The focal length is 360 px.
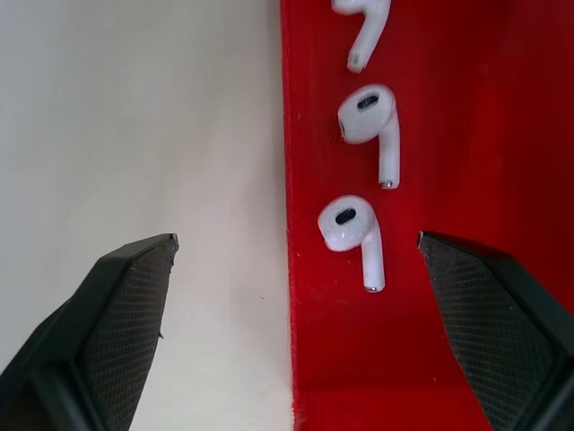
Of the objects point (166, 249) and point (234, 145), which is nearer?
point (166, 249)

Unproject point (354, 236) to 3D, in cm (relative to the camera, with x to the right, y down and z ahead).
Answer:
(2.5, 0.8, 12.1)

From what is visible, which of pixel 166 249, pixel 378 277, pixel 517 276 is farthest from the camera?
pixel 378 277

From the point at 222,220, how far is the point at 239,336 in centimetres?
4.3

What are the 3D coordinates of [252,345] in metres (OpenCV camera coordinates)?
(-0.011, 0.048, 0.127)

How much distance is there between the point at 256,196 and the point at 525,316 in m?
0.09

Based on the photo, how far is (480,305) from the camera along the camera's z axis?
73 mm

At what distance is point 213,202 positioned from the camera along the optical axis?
0.13 m

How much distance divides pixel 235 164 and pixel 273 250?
3.5cm

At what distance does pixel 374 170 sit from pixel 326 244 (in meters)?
0.03

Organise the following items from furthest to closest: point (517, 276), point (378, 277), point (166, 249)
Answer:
point (378, 277) → point (166, 249) → point (517, 276)

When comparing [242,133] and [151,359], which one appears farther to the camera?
[242,133]

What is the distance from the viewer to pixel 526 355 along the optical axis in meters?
0.06

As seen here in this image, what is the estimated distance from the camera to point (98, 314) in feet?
0.20

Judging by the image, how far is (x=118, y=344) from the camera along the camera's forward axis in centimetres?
6.6

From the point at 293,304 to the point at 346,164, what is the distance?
0.182 ft

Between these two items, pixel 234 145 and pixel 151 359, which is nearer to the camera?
pixel 151 359

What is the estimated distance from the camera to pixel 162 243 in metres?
0.09

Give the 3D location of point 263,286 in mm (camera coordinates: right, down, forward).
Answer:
(-7, 27, 129)

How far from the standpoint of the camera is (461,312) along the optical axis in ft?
0.26

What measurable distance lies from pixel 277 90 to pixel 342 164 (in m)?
0.04

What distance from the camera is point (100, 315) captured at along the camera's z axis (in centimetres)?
6.1

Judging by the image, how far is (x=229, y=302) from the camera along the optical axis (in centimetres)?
12.9
